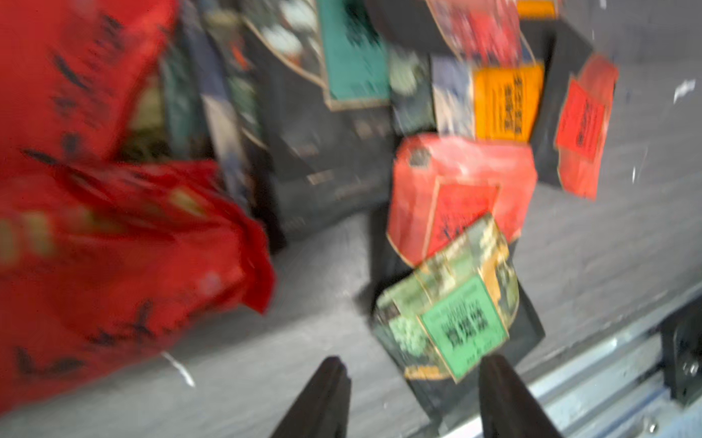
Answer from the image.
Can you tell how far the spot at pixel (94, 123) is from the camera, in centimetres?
I'd estimate 11.2 cm.

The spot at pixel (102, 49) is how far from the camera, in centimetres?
The camera is 10.6 cm from the spot at pixel (102, 49).

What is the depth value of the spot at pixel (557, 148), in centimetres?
It's about 16.8 cm away.

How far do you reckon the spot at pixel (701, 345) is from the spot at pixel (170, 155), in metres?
Roughly 0.386 m.

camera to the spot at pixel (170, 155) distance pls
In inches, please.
Approximately 5.1 in.

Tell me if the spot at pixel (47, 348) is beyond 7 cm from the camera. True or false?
true

